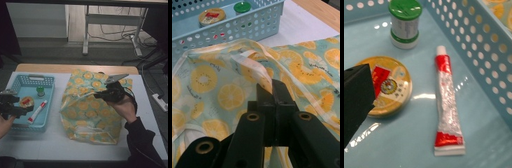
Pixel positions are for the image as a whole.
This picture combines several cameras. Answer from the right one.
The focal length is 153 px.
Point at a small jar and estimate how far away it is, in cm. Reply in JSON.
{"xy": [404, 22], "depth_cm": 17.6}
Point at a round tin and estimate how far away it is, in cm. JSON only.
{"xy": [389, 85], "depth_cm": 16.5}
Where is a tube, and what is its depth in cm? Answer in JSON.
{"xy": [446, 101], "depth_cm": 17.4}
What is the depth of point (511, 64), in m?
0.16
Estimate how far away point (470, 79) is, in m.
0.21
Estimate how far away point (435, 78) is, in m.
0.21
